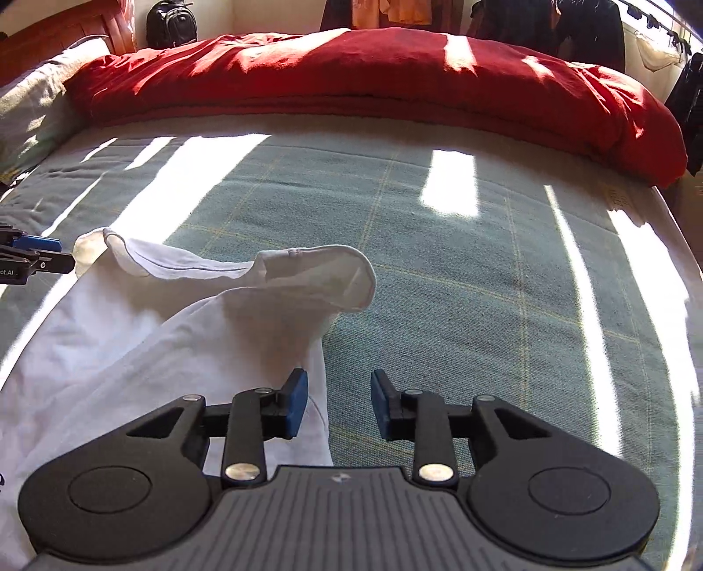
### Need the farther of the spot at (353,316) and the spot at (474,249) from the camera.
The spot at (474,249).

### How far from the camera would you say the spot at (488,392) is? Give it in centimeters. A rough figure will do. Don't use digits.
Twenty-two centimetres.

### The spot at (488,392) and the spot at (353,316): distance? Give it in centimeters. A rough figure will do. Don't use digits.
Twelve centimetres.

